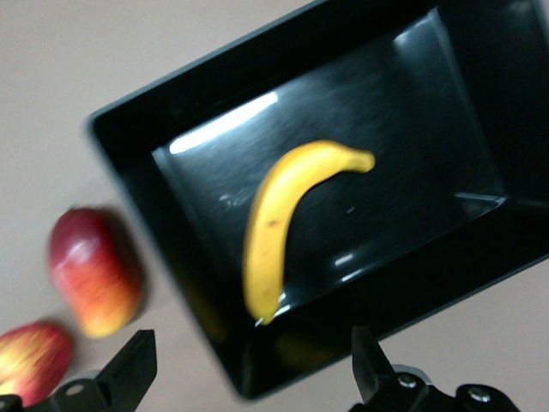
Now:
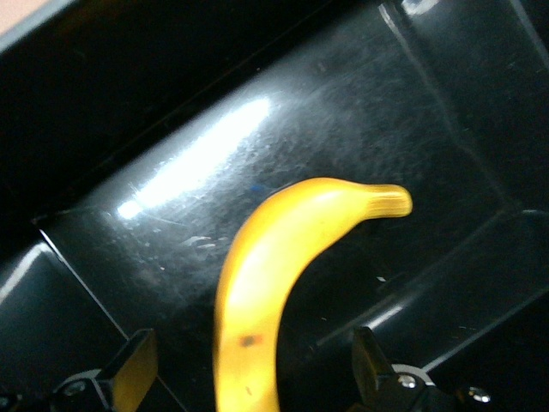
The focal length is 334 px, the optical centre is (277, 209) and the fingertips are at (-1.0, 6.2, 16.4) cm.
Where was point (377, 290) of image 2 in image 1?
[347, 217]
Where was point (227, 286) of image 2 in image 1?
[264, 194]
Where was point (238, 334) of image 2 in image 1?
[268, 219]
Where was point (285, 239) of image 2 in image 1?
[300, 170]
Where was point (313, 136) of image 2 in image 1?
[321, 119]
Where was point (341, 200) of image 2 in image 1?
[333, 156]
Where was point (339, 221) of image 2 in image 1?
[330, 167]
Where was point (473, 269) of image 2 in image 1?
[406, 213]
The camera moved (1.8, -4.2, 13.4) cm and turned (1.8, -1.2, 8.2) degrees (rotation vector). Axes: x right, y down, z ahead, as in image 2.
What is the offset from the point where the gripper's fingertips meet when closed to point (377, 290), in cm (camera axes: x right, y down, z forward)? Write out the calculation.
In image 1: (347, 217)
Lens distortion: small
Without the rotation = (347, 217) rotated by (-1.8, 1.2, -8.2) degrees = (356, 217)
Shift in y = 217 - 290 = -73 px
Pixels from centre = 217 - 209 = 8 px
Depth = (focal length * move down - pixels from centre * move ahead) / shift = (334 * (-4.2) - 8 * 13.4) / (-73) = (-1402.8 - 107.2) / (-73) = -1510 / (-73) = 20.7 cm
Right of the camera = (x - centre x) * depth / focal length = (377 - 277) * 20.7 / 334 = 6.2 cm
Down from the camera = (y - centre y) * depth / focal length = (290 - 209) * 20.7 / 334 = 5.0 cm
From the fingertips = (right, down, depth) - fingertips = (6.2, 5.0, 20.7) - (-1.0, 6.2, 16.4) = (7.2, -1.2, 4.3) cm
Between the fingers? no
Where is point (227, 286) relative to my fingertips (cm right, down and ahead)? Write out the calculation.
In image 1: (264, 194)
Lens distortion: small
Without the rotation = (264, 194) rotated by (-1.8, 1.2, -8.2) degrees = (270, 206)
Shift in y = 206 - 286 = -80 px
Pixels from centre = 206 - 209 = -3 px
Depth = (focal length * move down - pixels from centre * move ahead) / shift = (334 * (-4.2) - (-3) * 13.4) / (-80) = (-1402.8 - (-40.2)) / (-80) = -1362.6 / (-80) = 17.0 cm
Right of the camera = (x - centre x) * depth / focal length = (227 - 277) * 17.0 / 334 = -2.5 cm
Down from the camera = (y - centre y) * depth / focal length = (286 - 209) * 17.0 / 334 = 3.9 cm
From the fingertips = (right, down, depth) - fingertips = (-2.5, 3.9, 17.0) - (-1.0, 6.2, 16.4) = (-1.5, -2.3, 0.6) cm
Between the fingers? no
